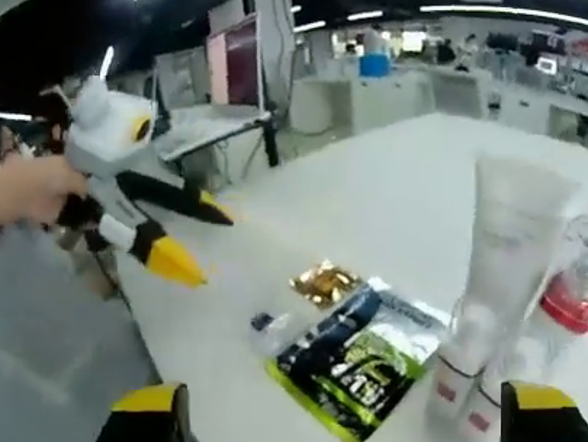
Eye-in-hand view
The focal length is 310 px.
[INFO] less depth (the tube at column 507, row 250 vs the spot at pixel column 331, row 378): the tube at column 507, row 250
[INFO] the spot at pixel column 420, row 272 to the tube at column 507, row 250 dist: 8 inches
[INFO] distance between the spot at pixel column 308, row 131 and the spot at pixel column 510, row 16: 138 inches
